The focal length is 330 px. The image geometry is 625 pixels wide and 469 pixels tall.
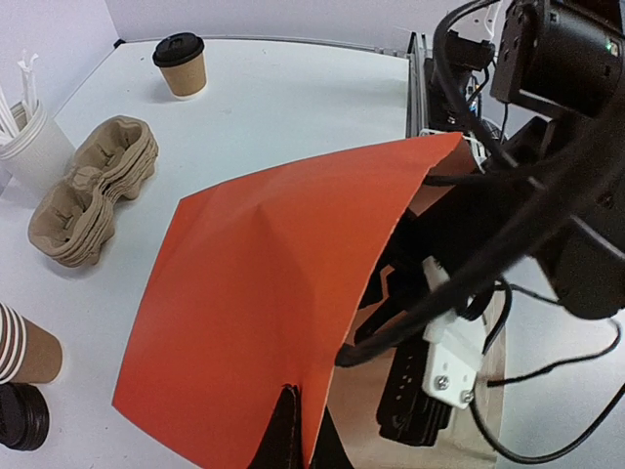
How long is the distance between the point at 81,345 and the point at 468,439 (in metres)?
0.455

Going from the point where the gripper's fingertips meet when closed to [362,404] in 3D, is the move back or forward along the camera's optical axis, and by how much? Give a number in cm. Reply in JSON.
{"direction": "forward", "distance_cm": 19.6}

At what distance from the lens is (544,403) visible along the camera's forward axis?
0.279 m

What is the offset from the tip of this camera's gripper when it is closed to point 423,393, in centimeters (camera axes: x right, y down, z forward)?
(5.4, 2.1, 3.6)

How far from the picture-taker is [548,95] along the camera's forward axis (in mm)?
116

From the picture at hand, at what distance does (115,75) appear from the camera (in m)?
0.604

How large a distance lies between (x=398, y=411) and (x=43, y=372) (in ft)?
1.244

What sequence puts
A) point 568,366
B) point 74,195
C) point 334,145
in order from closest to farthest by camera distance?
point 568,366 → point 74,195 → point 334,145

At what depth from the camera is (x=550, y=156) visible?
11.3 cm

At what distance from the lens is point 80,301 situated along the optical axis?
359 millimetres

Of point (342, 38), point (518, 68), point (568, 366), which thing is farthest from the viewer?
point (342, 38)

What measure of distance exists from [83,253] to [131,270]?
0.222ft

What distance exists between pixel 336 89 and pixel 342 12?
212 millimetres

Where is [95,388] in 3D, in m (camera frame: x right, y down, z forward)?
(-0.243, 0.187, 0.306)

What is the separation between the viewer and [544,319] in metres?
0.327

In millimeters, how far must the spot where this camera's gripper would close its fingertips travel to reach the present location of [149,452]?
307

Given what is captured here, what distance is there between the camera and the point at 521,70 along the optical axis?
0.383 feet

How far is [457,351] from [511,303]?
0.259 meters

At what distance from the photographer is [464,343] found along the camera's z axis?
0.148 metres

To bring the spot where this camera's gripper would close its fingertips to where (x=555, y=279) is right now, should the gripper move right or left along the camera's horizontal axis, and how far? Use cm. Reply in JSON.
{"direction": "right", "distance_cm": 9.5}

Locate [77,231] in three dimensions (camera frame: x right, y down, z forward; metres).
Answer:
(-0.256, 0.002, 0.318)

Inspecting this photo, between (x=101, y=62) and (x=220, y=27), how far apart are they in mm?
329

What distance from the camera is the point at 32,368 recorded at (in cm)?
25.4

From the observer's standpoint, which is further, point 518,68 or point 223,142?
point 223,142

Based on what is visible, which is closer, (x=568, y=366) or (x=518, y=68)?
(x=518, y=68)

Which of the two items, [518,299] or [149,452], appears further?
[518,299]

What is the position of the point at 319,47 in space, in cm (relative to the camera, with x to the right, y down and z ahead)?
(3.4, -36.7, 60.5)
